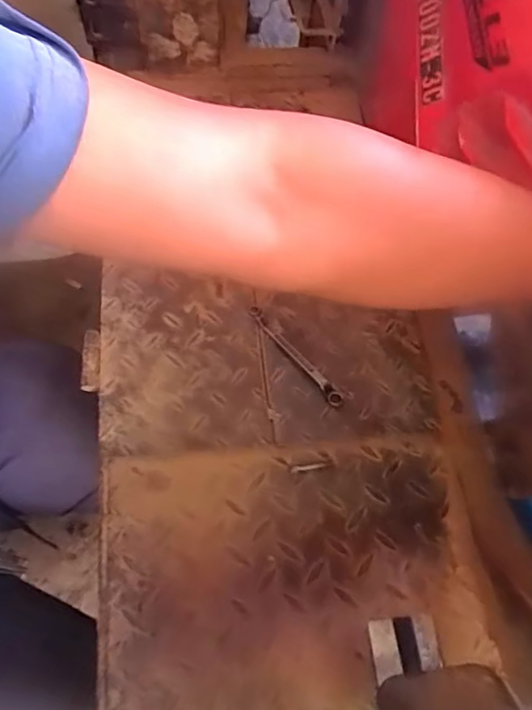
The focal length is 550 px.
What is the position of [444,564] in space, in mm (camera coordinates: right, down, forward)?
(169, 198, 522)

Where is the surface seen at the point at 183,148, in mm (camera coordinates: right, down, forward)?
(-36, -92, 244)

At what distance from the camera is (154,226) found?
249 millimetres

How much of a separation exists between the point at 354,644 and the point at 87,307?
0.72 metres

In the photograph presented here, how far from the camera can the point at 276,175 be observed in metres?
0.27

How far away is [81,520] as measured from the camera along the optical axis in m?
0.84

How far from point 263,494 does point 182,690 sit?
17.5 cm

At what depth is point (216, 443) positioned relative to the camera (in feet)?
1.78

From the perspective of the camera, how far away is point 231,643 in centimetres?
47.2

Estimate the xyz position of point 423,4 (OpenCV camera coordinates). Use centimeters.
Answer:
(15.8, -35.2, 55.4)

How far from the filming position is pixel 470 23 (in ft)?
1.62

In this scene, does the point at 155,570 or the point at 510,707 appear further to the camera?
the point at 155,570

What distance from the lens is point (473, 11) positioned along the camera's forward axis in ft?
1.61

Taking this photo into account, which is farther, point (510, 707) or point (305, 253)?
point (510, 707)

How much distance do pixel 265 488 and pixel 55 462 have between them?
0.24 metres

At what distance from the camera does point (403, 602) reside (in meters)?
0.51

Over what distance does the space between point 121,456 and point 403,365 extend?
1.000ft

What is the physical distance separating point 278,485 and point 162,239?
339 millimetres

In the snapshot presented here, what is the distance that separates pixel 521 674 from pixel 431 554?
0.12 m

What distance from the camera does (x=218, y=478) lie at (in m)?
0.53

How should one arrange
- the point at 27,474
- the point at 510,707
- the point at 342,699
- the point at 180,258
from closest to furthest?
1. the point at 180,258
2. the point at 510,707
3. the point at 342,699
4. the point at 27,474

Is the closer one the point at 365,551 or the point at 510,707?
the point at 510,707

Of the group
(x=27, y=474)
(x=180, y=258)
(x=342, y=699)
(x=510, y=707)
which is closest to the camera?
(x=180, y=258)
